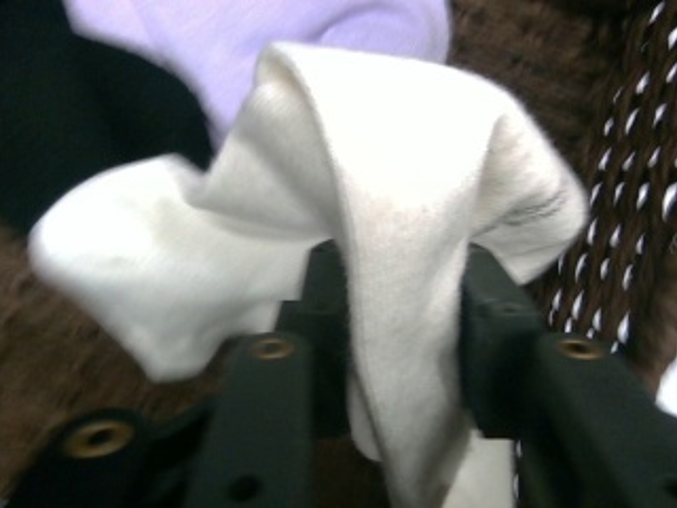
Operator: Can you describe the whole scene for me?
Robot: A dark gripper holds a crumpled white piece of fabric that fills the middle of the view. Behind it are a lilac cloth and something black and soft-looking, resting on a brown textured surface. On the right is a dark brown woven or mesh-like surface with bright gaps showing through.
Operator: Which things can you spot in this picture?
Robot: White fabric, lilac cloth, black cloth, brown textured surface, dark woven mesh, gripper fingers
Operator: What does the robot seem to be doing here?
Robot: It seems to be picking up or holding a piece of white fabric with its gripper.
Operator: In three-dimensional space, how far apart are the point at column 597, row 225 and the black cloth at column 22, row 96? A rough figure will do. Say it as you would aloud.
Robot: seventeen centimetres
